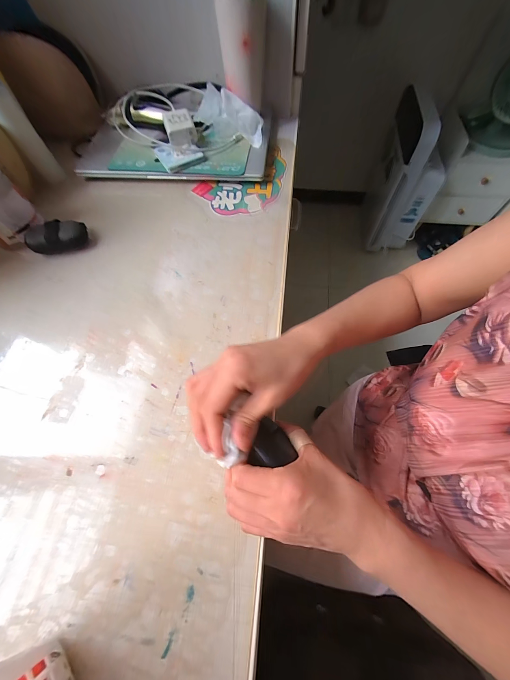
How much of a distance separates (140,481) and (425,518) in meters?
0.344

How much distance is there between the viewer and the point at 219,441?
8.20 inches

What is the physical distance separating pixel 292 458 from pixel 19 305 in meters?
0.419

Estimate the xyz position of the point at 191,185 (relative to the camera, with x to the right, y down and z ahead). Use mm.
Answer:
(-114, -276, 456)

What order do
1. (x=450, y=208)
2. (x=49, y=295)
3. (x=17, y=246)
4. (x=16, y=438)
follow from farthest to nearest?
(x=450, y=208) → (x=17, y=246) → (x=49, y=295) → (x=16, y=438)

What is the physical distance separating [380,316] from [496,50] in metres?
1.303

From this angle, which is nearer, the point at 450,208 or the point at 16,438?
the point at 16,438

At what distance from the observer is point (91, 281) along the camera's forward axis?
1.254ft

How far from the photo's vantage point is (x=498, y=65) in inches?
34.73

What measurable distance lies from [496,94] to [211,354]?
133.5 centimetres

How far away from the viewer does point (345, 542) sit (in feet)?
0.665

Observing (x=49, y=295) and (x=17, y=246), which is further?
(x=17, y=246)

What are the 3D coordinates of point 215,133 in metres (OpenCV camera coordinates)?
(-0.074, -0.381, 0.471)

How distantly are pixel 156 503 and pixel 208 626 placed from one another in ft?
0.352

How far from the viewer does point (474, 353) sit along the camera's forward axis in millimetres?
226

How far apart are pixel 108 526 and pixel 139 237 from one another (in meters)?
0.393

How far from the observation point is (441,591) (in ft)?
0.642

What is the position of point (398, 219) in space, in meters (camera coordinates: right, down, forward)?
(0.621, -0.519, 1.100)

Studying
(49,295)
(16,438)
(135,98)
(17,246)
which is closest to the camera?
(16,438)

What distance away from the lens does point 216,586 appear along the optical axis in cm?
22.9

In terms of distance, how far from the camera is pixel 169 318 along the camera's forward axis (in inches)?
13.92

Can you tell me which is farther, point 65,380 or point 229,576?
point 65,380

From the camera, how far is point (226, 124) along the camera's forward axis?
0.459 meters
